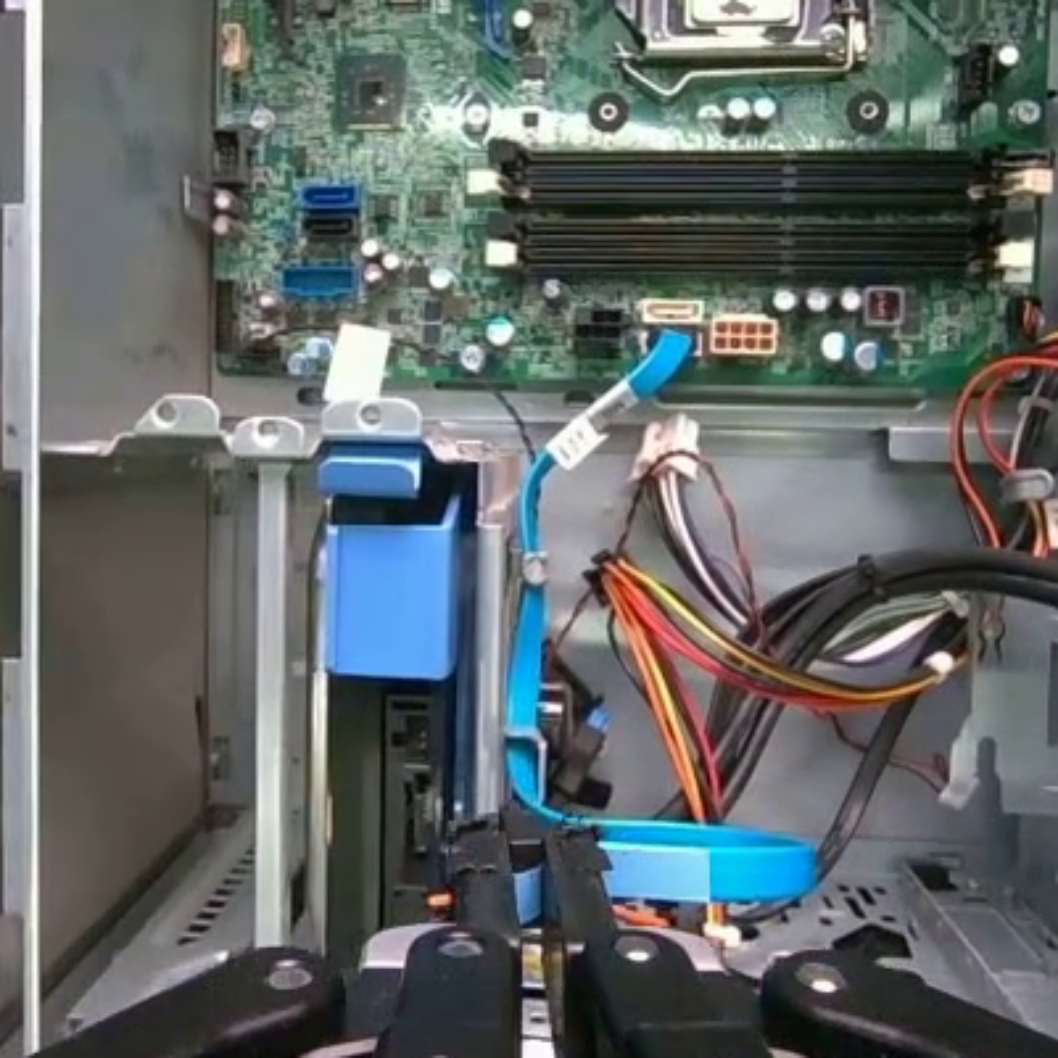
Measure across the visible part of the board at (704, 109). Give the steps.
True span ≈ 24.9 cm
Edges: (217, 109), (1046, 109)
Span in pixels = 1046 − 217 = 829 px
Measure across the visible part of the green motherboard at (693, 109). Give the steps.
True span ≈ 24.9 cm
Edges: (217, 109), (1046, 109)
Span in pixels = 1046 − 217 = 829 px
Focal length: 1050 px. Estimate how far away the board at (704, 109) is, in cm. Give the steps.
Depth = focal length × true span / span in pixels = 1050 × 24.9 / 829 = 31.5 cm
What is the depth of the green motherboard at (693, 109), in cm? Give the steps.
Depth = focal length × true span / span in pixels = 1050 × 24.9 / 829 = 31.5 cm
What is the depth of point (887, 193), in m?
0.30
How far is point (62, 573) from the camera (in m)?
0.24
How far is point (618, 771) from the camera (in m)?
0.34
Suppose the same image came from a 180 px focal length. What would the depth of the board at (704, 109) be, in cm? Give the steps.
Depth = focal length × true span / span in pixels = 180 × 24.9 / 829 = 5.4 cm
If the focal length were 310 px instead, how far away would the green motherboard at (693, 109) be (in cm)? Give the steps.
Depth = focal length × true span / span in pixels = 310 × 24.9 / 829 = 9.3 cm
